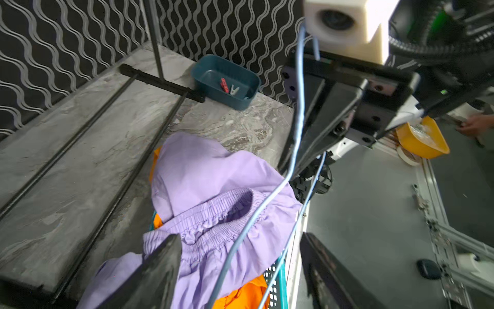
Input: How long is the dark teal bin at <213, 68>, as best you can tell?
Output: Approximately 249 millimeters.
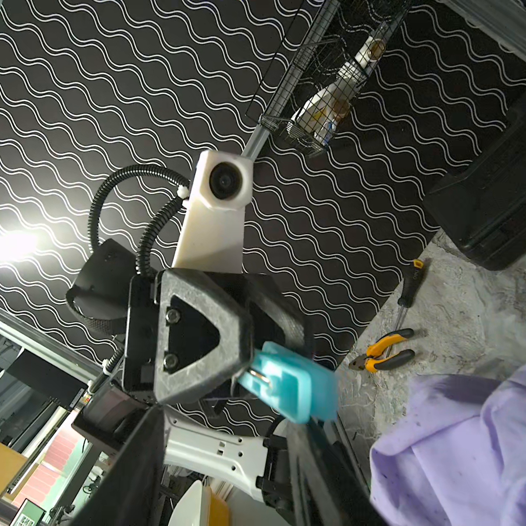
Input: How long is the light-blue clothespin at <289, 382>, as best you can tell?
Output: Approximately 29 millimeters.
